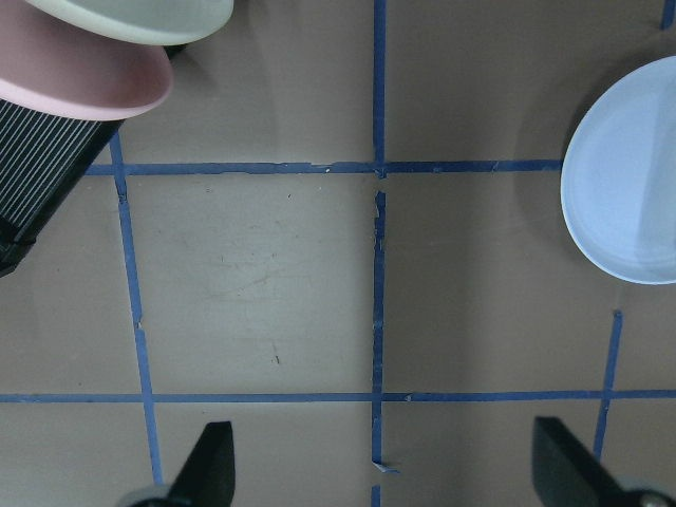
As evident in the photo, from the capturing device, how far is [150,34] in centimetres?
28.6

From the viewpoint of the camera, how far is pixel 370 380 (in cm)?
51.1

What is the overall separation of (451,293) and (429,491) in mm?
237

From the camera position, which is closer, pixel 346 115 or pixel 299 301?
pixel 346 115

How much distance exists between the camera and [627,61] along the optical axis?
42.5 centimetres

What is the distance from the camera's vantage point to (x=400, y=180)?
454 millimetres

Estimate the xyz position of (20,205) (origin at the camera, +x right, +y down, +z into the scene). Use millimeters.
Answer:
(-289, -45, 441)

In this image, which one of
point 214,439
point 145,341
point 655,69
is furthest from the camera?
point 145,341

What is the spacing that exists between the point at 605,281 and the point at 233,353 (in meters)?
0.378

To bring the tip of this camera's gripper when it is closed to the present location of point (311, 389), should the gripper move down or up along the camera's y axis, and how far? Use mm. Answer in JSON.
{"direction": "down", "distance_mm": 83}

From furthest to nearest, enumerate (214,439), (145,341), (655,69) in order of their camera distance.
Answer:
1. (145,341)
2. (655,69)
3. (214,439)

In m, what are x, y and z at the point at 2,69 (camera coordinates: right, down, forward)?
(-0.185, -0.102, 0.266)

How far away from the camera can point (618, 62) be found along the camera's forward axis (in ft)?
1.394

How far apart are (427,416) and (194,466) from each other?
1.441 feet

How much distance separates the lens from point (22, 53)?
0.291m

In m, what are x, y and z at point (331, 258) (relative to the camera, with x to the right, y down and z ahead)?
(-0.009, 0.003, 0.474)

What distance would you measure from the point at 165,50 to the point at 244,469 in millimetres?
431

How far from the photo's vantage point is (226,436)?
0.139 metres

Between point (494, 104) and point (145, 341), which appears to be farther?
point (145, 341)

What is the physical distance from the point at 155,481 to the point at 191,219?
12.02 inches

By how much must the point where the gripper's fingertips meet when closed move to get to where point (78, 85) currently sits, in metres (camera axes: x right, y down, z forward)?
(-0.177, -0.164, 0.146)

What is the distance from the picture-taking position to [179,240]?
1.540 ft

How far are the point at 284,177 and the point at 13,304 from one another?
30.2cm

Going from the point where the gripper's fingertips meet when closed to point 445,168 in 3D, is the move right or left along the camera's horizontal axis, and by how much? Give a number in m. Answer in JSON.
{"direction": "right", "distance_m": 0.084}

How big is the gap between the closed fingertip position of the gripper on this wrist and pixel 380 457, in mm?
412

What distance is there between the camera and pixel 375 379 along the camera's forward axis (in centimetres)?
51.0

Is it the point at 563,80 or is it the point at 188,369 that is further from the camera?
the point at 188,369
